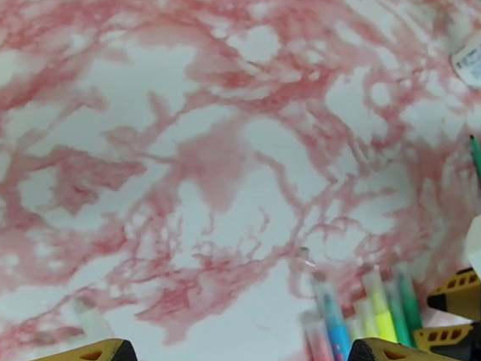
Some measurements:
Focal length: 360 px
The pen cap near 313,324: which way does the green pen near 478,155 have to move to get there, right or left?
Answer: left
From the camera's point of view, does the green pen near 478,155 need to move closer or farther to get to the pen cap near 313,324?
Answer: closer
